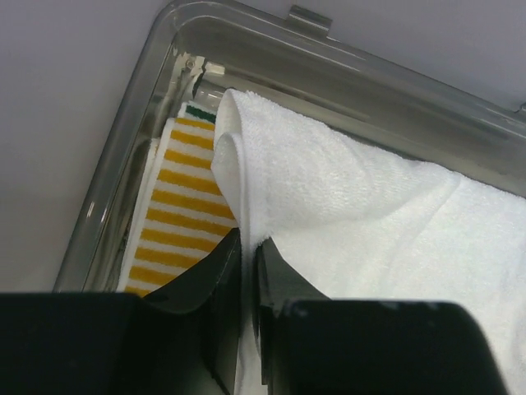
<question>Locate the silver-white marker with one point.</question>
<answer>not in view</answer>
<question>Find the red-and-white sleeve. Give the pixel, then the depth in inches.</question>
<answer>not in view</answer>
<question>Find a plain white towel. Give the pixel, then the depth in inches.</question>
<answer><353, 197>, 7.7 in</answer>
